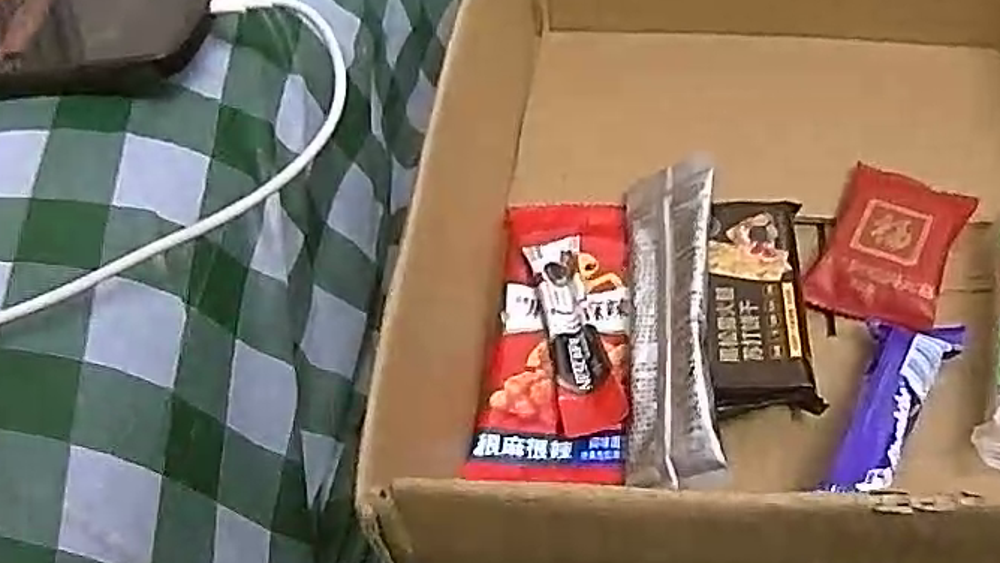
Operator: If the arms must not cross, with one working from the image's left and the other from its right, which object goes to the left arm, the red packet at (554, 354) or the small red sachet at (888, 249)?
Robot: the red packet
Operator: To get the phone more centred, should the arm rotate the camera a bit left?
Robot: yes
Operator: To shift the view from the red packet at (554, 354) toward the purple bar, should the camera pan right or left?
Robot: right
Operator: Is less or more of the small red sachet at (888, 249) found on the photo's left half than on its right half?
Robot: less
Operator: If the dark brown pack were in the middle of the frame, which direction, left or right, would the camera turn to put the phone there instead?
Robot: left
